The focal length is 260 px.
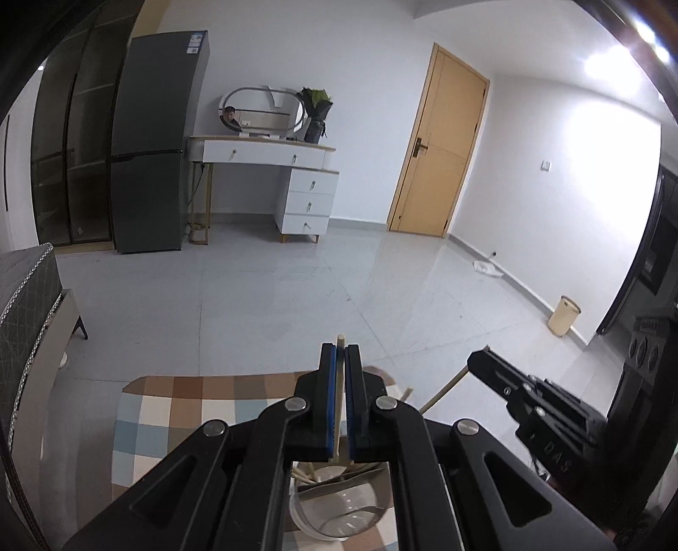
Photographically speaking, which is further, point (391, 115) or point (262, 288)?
point (391, 115)

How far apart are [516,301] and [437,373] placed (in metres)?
1.50

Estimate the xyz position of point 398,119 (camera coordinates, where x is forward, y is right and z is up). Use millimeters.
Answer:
(1958, 542, 1528)

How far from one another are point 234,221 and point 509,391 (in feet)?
7.08

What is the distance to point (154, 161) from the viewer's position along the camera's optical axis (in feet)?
3.46

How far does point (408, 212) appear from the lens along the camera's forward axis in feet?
8.60

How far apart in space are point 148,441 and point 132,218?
1434mm

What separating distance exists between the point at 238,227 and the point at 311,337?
4.072 ft

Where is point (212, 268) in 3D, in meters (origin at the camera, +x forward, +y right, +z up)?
(1.375, -0.715, 0.120)

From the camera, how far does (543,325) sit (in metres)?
1.70

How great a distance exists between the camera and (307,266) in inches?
64.25

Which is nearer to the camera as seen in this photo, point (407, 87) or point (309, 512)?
point (309, 512)

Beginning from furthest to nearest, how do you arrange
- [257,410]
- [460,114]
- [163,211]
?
[460,114] > [163,211] > [257,410]

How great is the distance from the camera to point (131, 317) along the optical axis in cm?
89.7

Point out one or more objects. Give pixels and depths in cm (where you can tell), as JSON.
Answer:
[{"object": "checked cloth", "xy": [178, 407], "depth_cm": 36.8}, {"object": "wooden chopstick", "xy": [337, 407]}, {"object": "round holder", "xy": [339, 509], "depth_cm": 22.4}, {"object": "grey bed", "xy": [26, 305]}, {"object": "fridge", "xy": [157, 148], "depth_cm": 102.0}]

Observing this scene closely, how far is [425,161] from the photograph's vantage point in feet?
7.63

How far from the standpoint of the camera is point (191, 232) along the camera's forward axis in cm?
165.6

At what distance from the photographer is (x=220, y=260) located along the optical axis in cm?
145.6
